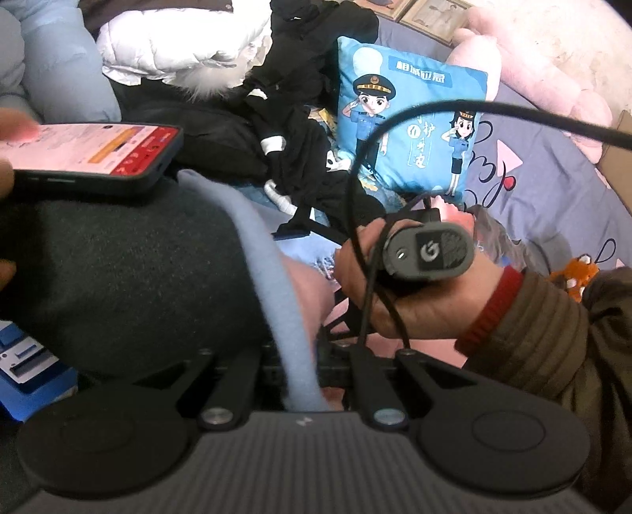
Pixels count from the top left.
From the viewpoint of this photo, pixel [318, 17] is 0.596 meters away.
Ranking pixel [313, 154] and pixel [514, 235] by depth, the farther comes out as pixel [514, 235].
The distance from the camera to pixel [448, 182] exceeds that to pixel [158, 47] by 0.360 meters.
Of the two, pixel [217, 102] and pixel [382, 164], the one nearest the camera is pixel [217, 102].
